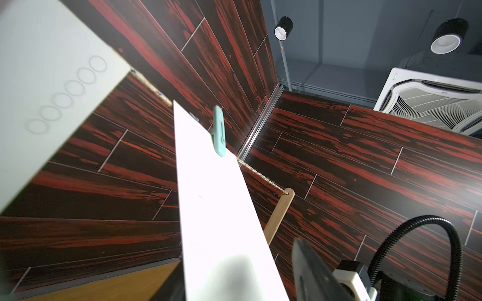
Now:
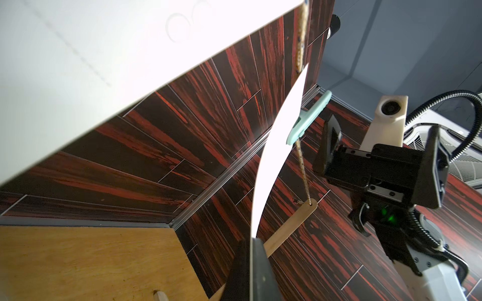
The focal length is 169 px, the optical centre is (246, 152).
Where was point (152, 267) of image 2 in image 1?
out of view
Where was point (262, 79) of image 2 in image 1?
[220, 97]
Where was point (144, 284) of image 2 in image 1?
out of view
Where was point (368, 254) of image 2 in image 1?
[367, 222]
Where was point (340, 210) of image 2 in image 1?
[331, 190]
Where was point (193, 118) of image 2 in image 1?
[166, 152]
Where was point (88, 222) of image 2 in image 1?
[96, 277]
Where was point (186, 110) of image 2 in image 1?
[156, 147]
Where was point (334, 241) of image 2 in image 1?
[333, 221]
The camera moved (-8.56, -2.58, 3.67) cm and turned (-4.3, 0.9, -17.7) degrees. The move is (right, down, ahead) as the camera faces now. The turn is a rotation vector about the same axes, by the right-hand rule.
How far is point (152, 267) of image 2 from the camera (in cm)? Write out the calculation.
In image 1: out of view, so can't triangulate
Depth by eye: about 49.1 cm
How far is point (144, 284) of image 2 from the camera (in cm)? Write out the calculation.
In image 1: out of view, so can't triangulate
Depth by eye: about 43.4 cm
